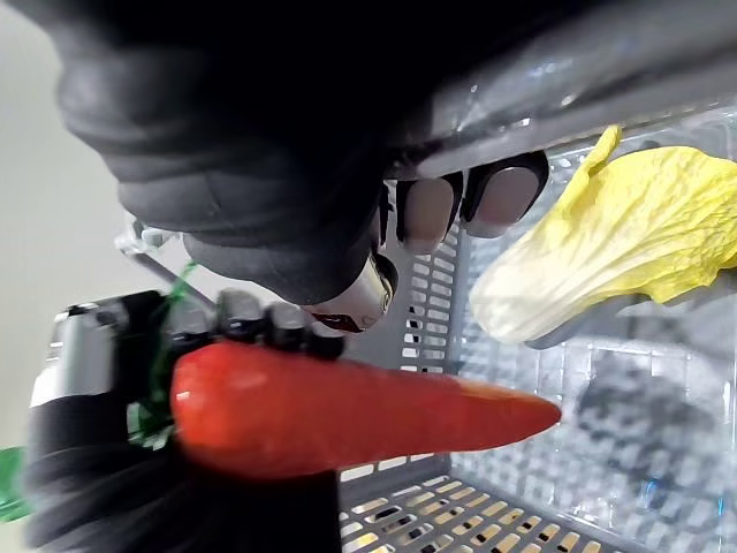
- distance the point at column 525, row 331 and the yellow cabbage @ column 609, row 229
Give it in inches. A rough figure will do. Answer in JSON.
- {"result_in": 4}
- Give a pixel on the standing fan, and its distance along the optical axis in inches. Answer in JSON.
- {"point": null, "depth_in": null}
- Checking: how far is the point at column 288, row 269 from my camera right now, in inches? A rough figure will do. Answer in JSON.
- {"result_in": 3}
